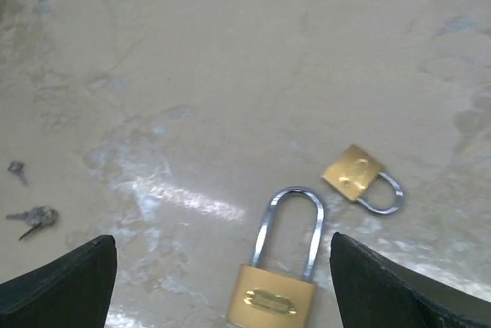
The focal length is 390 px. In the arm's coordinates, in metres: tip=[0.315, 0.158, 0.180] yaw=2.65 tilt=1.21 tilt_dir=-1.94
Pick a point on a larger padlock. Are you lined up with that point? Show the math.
Larger padlock: pixel (271, 303)
Spot straight below the gripper: (285, 280)
Offset right in the image ≈ -0.011 m
Offset up in the image ≈ -0.016 m
Image right, in the arm's axes = (cos(yaw), sin(yaw)) = (cos(2.65), sin(2.65)) = (-0.882, 0.472)
Image up, in the arm's axes = (-sin(yaw), cos(yaw)) = (-0.472, -0.882)
Move = offset right * image right + offset up * image up = -0.011 * (-0.882, 0.472) + (-0.016) * (-0.472, -0.882) = (0.017, 0.009) m
Goal = tip + move = (0.315, 0.158) + (0.017, 0.009) = (0.332, 0.167) m
Length of the move = sqrt(0.017^2 + 0.009^2) = 0.019 m
Lined up (within 0.02 m)? 0.019 < 0.02, so yes
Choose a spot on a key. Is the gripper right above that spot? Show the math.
Key: pixel (16, 166)
Spot straight below the gripper: (285, 280)
Offset right in the image ≈ -0.271 m
Offset up in the image ≈ 0.121 m
Image right, in the arm's axes = (cos(yaw), sin(yaw)) = (cos(2.65), sin(2.65)) = (-0.882, 0.472)
Image up, in the arm's axes = (-sin(yaw), cos(yaw)) = (-0.472, -0.882)
Move = offset right * image right + offset up * image up = -0.271 * (-0.882, 0.472) + 0.121 * (-0.472, -0.882) = (0.182, -0.235) m
Goal = tip + move = (0.315, 0.158) + (0.182, -0.235) = (0.497, -0.077) m
Length of the move = sqrt(0.182^2 + (-0.235)^2) = 0.297 m
Lined up (within 0.02 m)? 0.297 >= 0.02, so no
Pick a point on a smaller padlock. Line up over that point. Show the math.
Smaller padlock: pixel (355, 169)
Spot straight below the gripper: (285, 280)
Offset right in the image ≈ 0.056 m
Offset up in the image ≈ 0.081 m
Image right, in the arm's axes = (cos(yaw), sin(yaw)) = (cos(2.65), sin(2.65)) = (-0.882, 0.472)
Image up, in the arm's axes = (-sin(yaw), cos(yaw)) = (-0.472, -0.882)
Move = offset right * image right + offset up * image up = 0.056 * (-0.882, 0.472) + 0.081 * (-0.472, -0.882) = (-0.088, -0.045) m
Goal = tip + move = (0.315, 0.158) + (-0.088, -0.045) = (0.227, 0.113) m
Length of the move = sqrt((-0.088)^2 + (-0.045)^2) = 0.099 m
Lined up before moving (within 0.02 m)? 0.099 >= 0.02, so no
